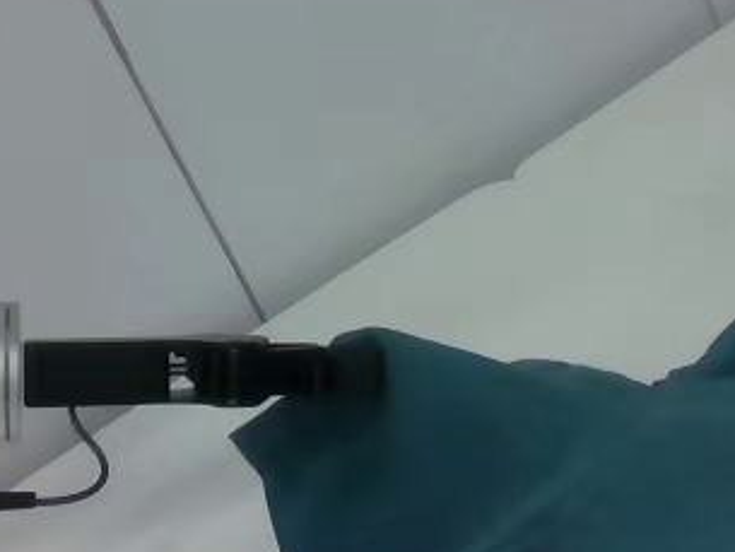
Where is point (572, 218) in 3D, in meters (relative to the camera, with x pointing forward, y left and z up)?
(0.800, -0.112, 0.032)

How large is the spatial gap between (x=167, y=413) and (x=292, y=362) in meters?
0.254

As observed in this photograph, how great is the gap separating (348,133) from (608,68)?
0.638ft

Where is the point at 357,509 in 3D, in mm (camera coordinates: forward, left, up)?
(580, 4, -92)

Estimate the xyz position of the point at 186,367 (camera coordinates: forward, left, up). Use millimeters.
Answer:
(578, 72, -36)

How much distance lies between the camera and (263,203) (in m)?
0.898

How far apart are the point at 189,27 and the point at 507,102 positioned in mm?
221

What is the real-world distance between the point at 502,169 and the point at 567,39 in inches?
3.88

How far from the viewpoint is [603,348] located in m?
0.640

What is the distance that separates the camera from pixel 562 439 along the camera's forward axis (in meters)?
0.547

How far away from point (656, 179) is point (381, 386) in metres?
0.275

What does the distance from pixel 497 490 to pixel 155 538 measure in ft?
0.666

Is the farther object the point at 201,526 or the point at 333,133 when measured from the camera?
the point at 333,133

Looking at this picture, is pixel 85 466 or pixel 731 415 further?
pixel 85 466

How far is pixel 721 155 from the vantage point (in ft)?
2.557

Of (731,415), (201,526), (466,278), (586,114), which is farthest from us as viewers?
(586,114)

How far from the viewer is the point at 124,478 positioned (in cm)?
76.3

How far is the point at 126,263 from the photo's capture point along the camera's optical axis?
86.9 centimetres

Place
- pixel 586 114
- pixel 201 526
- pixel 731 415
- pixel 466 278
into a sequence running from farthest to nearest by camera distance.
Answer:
pixel 586 114 → pixel 466 278 → pixel 201 526 → pixel 731 415

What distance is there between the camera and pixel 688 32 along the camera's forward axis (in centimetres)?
100.5

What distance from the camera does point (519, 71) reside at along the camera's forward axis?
0.956m

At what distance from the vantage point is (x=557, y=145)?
0.923 m

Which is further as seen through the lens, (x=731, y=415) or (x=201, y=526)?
(x=201, y=526)
